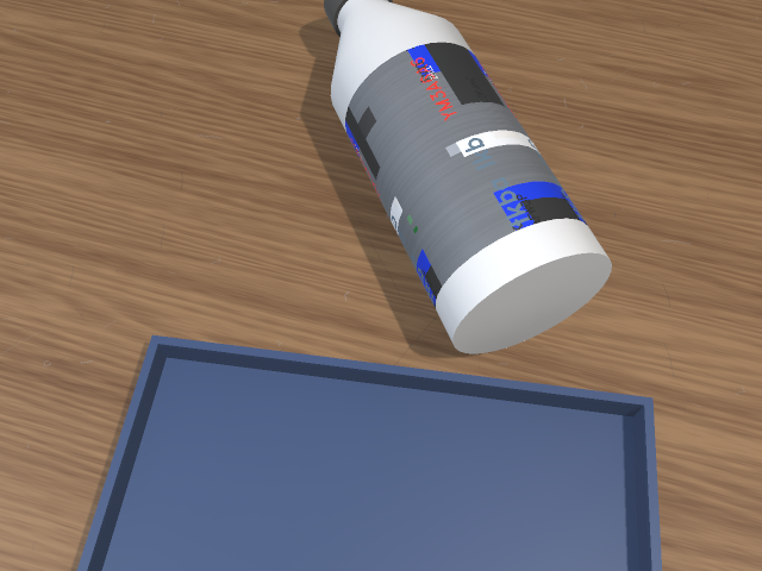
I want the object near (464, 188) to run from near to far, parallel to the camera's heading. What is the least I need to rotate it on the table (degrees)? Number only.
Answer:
23
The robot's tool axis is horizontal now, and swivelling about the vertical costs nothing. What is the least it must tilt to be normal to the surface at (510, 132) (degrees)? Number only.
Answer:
60
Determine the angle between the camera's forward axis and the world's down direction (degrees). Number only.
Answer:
29
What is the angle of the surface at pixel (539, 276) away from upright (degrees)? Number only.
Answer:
0
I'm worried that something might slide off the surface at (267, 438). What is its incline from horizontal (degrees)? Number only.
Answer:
0
